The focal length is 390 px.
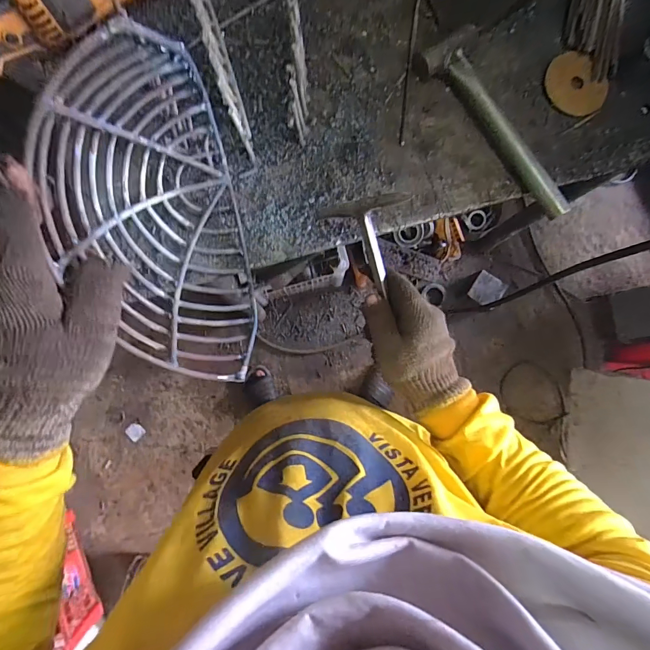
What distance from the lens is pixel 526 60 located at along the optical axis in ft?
1.494

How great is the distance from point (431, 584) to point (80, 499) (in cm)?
141.6

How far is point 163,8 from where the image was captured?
447mm

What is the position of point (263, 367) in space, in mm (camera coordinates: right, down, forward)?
(-204, 140, 1281)

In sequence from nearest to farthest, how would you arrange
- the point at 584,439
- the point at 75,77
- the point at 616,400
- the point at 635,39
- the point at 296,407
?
the point at 75,77 → the point at 296,407 → the point at 635,39 → the point at 616,400 → the point at 584,439

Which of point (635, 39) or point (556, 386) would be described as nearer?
point (635, 39)

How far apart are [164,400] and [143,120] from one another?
1135 millimetres

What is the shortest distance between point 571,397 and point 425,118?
1161mm

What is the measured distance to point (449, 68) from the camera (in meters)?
0.435

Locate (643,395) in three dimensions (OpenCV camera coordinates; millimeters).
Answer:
(838, 185, 1020)

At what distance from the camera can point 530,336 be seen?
1368 mm

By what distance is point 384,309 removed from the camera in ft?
1.251

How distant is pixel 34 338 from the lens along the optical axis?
235 mm

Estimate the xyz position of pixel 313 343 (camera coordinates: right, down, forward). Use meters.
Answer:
(-0.038, 0.062, 1.304)

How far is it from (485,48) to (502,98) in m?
0.067

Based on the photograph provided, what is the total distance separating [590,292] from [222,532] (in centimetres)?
145.1

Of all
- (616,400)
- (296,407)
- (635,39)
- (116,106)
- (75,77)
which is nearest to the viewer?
(75,77)

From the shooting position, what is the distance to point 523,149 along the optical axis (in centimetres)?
42.3

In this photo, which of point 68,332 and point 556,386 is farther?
point 556,386

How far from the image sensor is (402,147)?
0.448 metres

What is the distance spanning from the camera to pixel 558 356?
4.433 feet

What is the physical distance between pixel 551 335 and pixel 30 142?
4.861 feet

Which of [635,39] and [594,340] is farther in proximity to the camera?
[594,340]
